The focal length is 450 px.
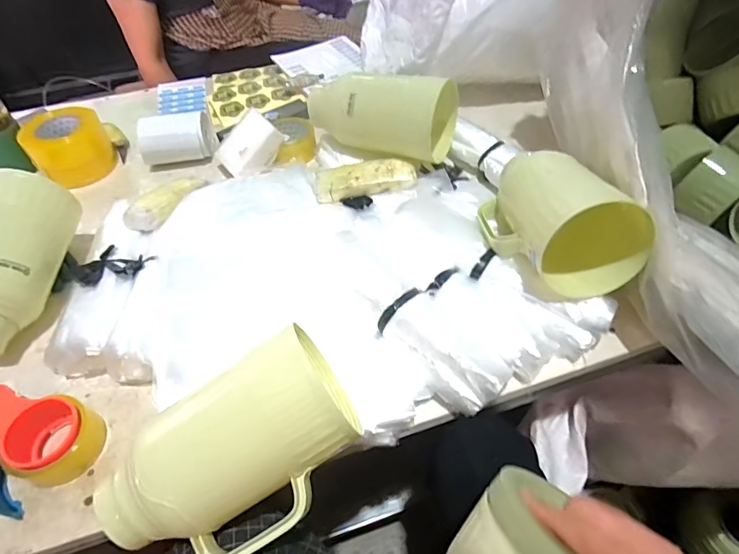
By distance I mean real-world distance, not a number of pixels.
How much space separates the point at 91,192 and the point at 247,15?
2.674ft

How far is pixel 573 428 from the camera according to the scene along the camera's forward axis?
0.762 m

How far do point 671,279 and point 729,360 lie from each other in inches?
4.26

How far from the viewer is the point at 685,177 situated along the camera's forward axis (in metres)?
0.626

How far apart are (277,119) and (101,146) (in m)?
0.355

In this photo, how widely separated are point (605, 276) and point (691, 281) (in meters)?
0.090

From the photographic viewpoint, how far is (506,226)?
27.31 inches

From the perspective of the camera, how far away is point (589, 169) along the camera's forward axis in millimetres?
650

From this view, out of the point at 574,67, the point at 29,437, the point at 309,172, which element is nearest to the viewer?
the point at 29,437

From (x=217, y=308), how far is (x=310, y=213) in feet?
0.762

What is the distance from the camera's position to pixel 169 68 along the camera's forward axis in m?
1.236

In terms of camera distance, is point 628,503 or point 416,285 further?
point 628,503

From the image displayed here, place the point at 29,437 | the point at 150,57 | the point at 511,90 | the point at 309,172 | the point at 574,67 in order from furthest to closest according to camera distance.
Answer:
1. the point at 150,57
2. the point at 511,90
3. the point at 309,172
4. the point at 574,67
5. the point at 29,437

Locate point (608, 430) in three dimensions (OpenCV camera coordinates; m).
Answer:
(0.404, 0.259, 0.761)

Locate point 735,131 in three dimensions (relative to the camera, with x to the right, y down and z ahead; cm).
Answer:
(52.2, -20.7, 64.2)

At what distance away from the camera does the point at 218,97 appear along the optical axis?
1.026m

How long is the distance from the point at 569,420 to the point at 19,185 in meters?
0.940

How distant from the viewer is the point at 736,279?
497mm

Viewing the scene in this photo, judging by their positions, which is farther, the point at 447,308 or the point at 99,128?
the point at 99,128

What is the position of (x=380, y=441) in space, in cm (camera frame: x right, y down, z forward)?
(1.3, 19.6, 53.4)

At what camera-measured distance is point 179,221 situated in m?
0.731

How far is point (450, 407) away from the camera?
55.1 cm

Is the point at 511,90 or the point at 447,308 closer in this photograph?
the point at 447,308
